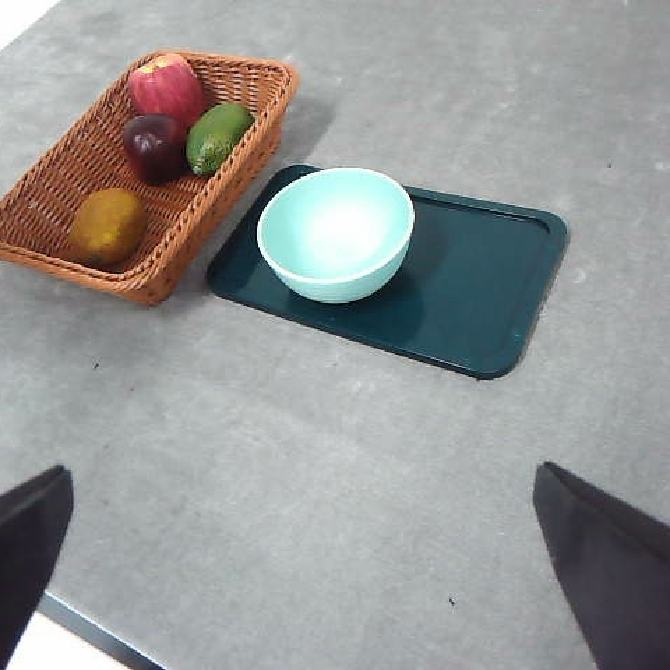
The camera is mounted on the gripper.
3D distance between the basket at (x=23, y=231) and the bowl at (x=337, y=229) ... 0.28 m
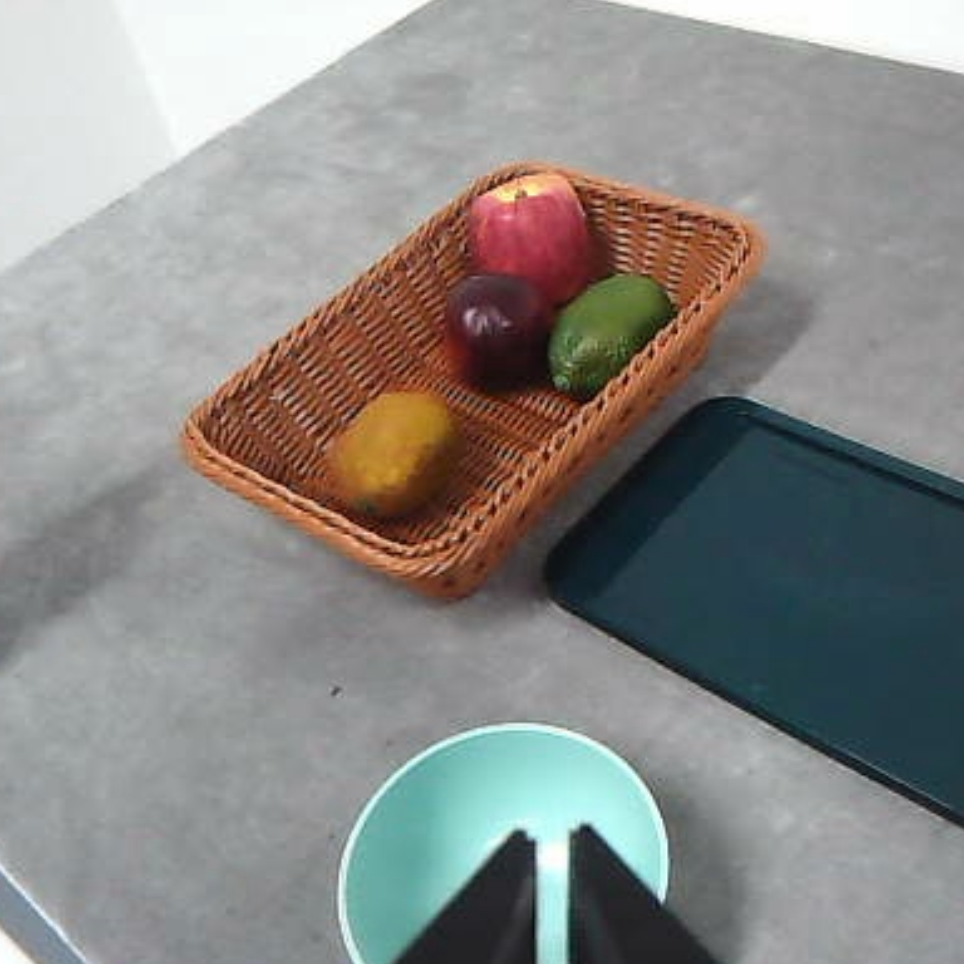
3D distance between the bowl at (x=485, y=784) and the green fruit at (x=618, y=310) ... 0.27 m
